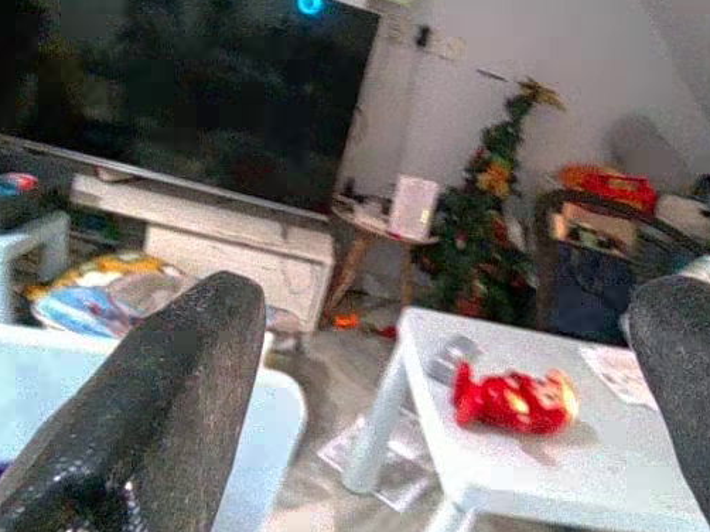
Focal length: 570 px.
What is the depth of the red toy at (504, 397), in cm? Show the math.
Real size ~ 17.7 cm
Edge pixels: (453, 393), (577, 404)
Size in pixels = sqrt((577 - 453)**2 + (404 - 393)**2) = 124 px
Depth = focal length * real size / size in pixels = 570 * 17.7 / 124 = 81.4 cm
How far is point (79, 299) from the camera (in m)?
1.055
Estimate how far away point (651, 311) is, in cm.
9.5
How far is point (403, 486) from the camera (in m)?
1.293
